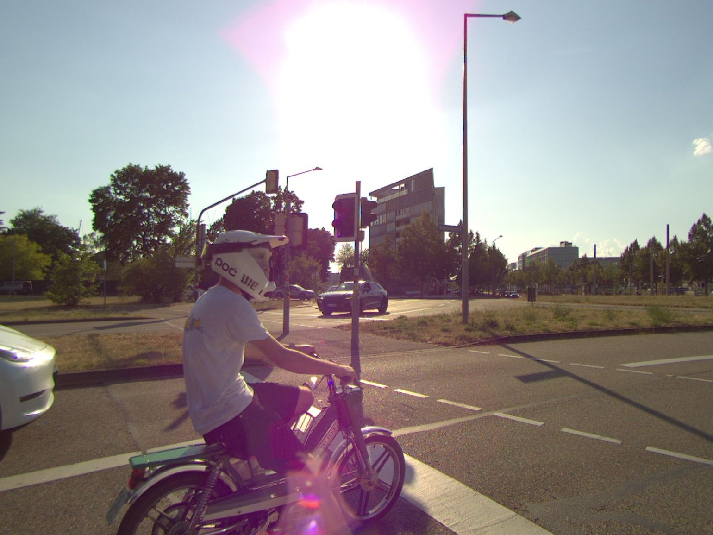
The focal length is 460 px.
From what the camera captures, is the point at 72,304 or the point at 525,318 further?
the point at 72,304

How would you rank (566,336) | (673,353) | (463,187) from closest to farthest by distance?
1. (673,353)
2. (566,336)
3. (463,187)

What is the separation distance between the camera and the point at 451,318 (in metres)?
14.3

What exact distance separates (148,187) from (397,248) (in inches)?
1603

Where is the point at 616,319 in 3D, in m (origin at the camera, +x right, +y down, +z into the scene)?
(7.88, 1.53, 14.29)

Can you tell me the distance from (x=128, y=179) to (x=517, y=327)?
76.0m

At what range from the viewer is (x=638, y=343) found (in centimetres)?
1070

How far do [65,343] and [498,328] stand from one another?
9.85 metres

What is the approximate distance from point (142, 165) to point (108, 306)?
51.9 m

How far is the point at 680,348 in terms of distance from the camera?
1017cm

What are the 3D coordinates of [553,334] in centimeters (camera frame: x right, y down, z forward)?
(512, 167, 1215)

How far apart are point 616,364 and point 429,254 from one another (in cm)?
6213

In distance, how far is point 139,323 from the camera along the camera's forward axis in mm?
15231

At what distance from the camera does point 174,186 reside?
69.0 metres

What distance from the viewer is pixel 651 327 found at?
14.1 m

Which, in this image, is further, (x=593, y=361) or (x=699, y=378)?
(x=593, y=361)

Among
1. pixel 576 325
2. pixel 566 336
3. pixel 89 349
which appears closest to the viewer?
pixel 89 349

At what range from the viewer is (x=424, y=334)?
11.4 m

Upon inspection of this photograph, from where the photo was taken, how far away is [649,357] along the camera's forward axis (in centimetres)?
877

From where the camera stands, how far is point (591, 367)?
25.6 feet

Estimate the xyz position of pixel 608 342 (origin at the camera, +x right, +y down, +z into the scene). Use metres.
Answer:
(5.79, 1.67, 10.83)

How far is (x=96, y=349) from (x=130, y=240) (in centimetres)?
7187
